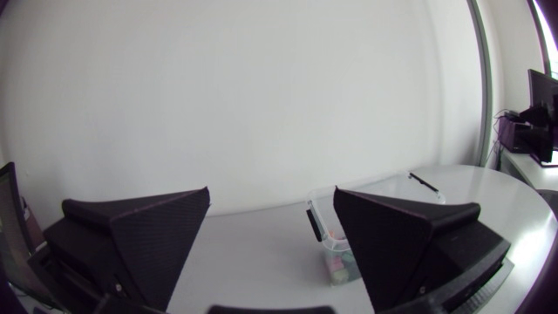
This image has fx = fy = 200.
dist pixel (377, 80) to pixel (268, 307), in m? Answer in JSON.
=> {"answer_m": 0.786}
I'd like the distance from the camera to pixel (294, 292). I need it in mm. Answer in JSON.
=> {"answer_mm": 343}
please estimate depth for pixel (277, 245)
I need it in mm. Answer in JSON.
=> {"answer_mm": 508}
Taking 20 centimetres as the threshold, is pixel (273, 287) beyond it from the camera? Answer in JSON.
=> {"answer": true}
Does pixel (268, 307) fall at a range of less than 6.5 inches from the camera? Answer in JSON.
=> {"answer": false}
